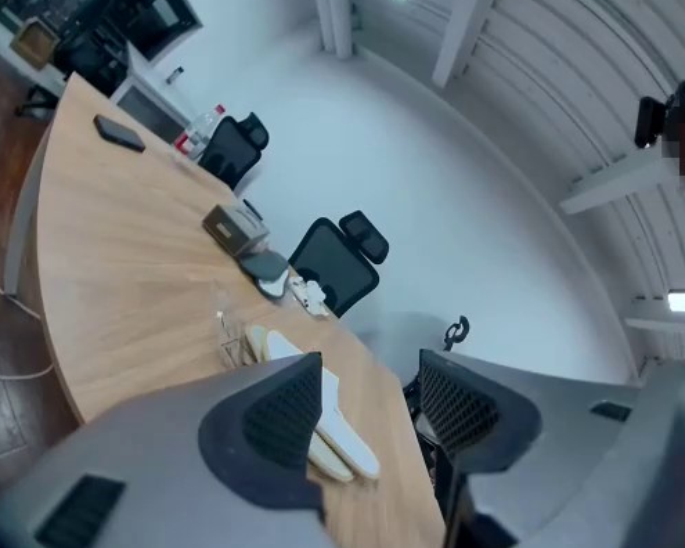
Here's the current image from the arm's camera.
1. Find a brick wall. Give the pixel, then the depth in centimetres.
Brick wall not visible
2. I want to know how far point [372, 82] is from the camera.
164 centimetres
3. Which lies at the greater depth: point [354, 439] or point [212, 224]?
Point [212, 224]
